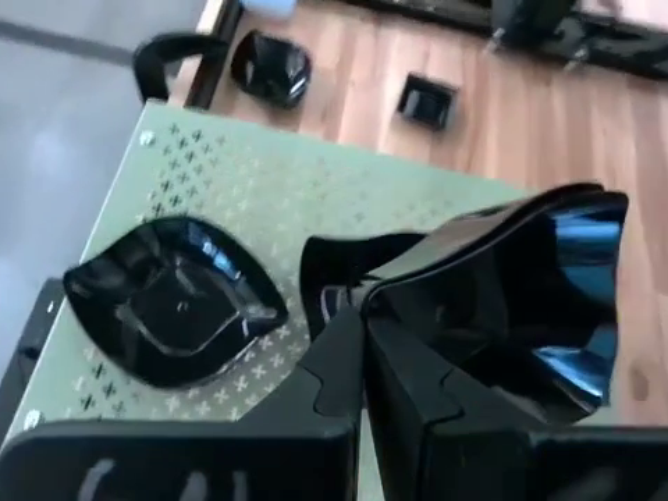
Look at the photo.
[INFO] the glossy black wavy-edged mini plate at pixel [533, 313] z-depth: 5.2 in
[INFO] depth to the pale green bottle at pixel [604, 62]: not in the image
